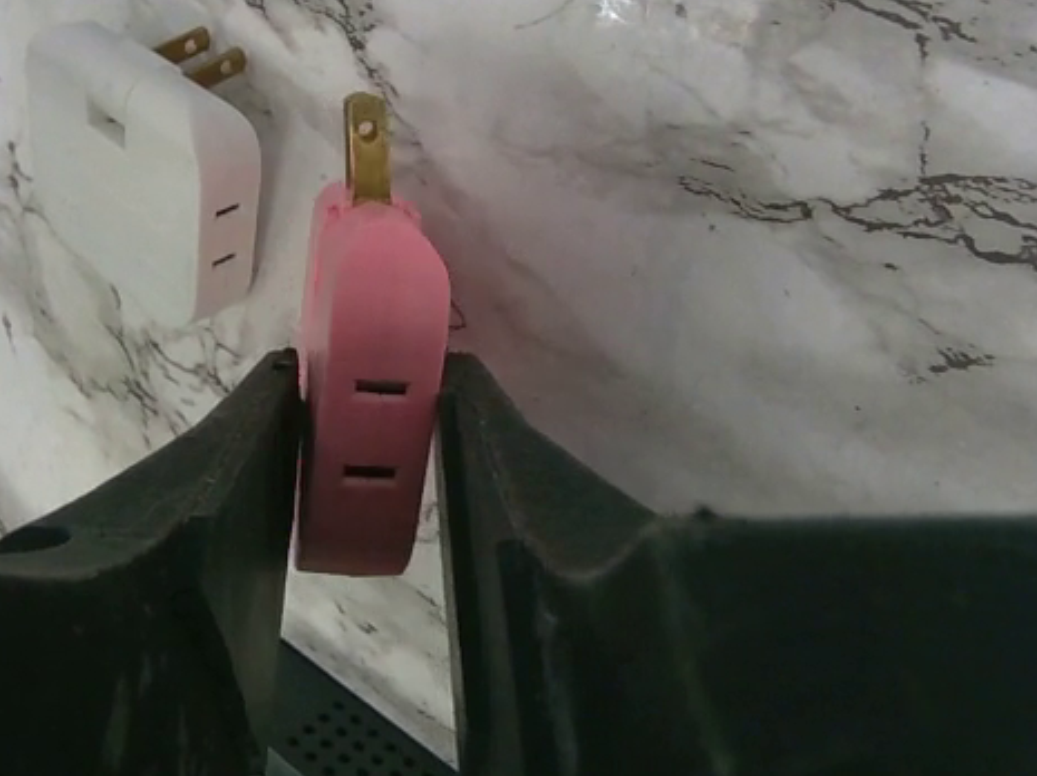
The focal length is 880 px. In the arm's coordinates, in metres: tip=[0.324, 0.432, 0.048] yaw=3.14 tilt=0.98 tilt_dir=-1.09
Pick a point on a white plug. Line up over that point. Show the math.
White plug: pixel (148, 163)
Where the gripper would land: (466, 352)
Offset right in the image ≈ -0.059 m
Offset up in the image ≈ 0.039 m
Image right, in the arm's axes = (cos(yaw), sin(yaw)) = (cos(3.14), sin(3.14)) = (-1.000, 0.002)
Image up, in the arm's axes = (-sin(yaw), cos(yaw)) = (-0.002, -1.000)
Move = offset right * image right + offset up * image up = -0.059 * (-1.000, 0.002) + 0.039 * (-0.002, -1.000) = (0.059, -0.039) m
Target = tip + move = (0.324, 0.432) + (0.059, -0.039) = (0.383, 0.393) m
Length of the move = sqrt(0.059^2 + (-0.039)^2) = 0.071 m
Lined up already (within 0.02 m)? 0.071 >= 0.02, so no
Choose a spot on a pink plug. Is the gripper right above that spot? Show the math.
Pink plug: pixel (375, 286)
Where the gripper would land: (466, 352)
Offset right in the image ≈ 0.018 m (as if seen from straight overhead; perspective puts the point's pixel left of the landing spot)
Offset up in the image ≈ 0.017 m
Image right, in the arm's axes = (cos(yaw), sin(yaw)) = (cos(3.14), sin(3.14)) = (-1.000, 0.002)
Image up, in the arm's axes = (-sin(yaw), cos(yaw)) = (-0.002, -1.000)
Move = offset right * image right + offset up * image up = 0.018 * (-1.000, 0.002) + 0.017 * (-0.002, -1.000) = (-0.018, -0.017) m
Target = tip + move = (0.324, 0.432) + (-0.018, -0.017) = (0.306, 0.415) m
Length of the move = sqrt((-0.018)^2 + (-0.017)^2) = 0.025 m
Lined up (within 0.02 m)? 0.025 >= 0.02, so no
